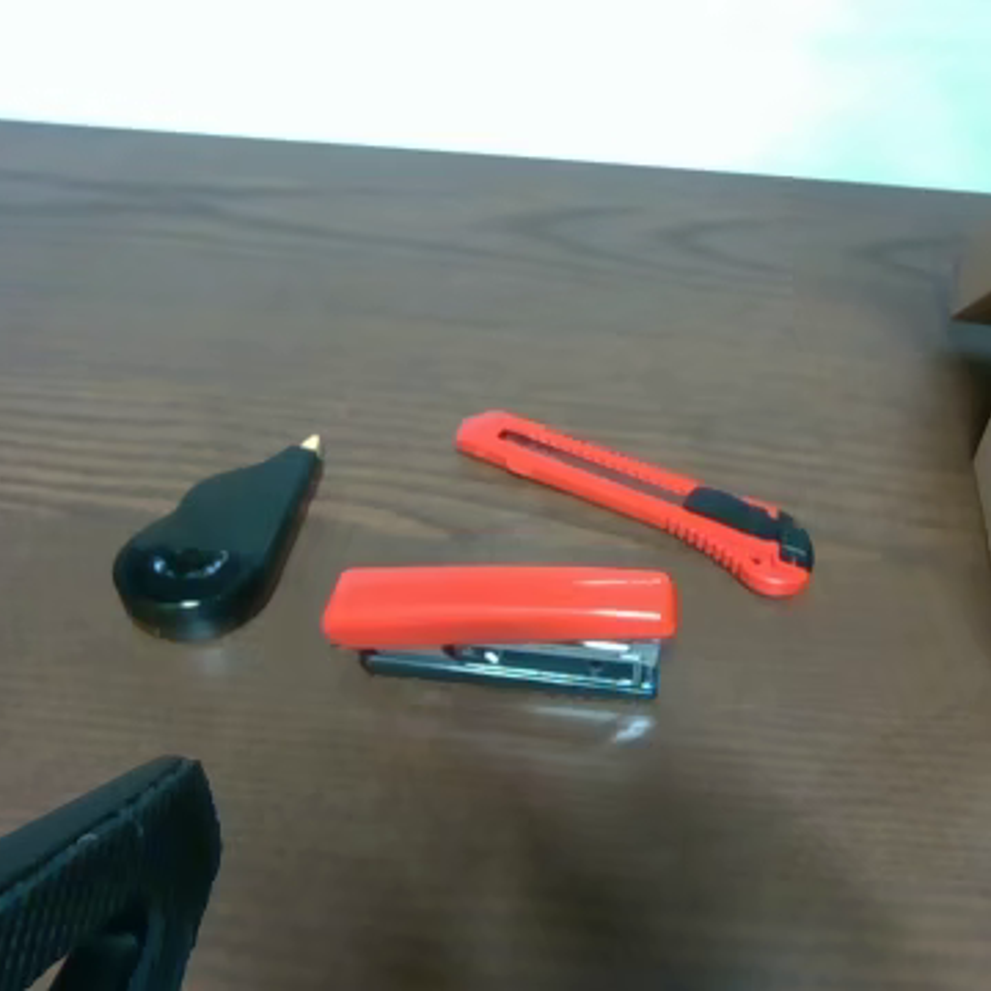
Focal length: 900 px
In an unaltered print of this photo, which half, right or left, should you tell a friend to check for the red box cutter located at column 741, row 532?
Right.

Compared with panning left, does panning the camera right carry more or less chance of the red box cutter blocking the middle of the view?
More.

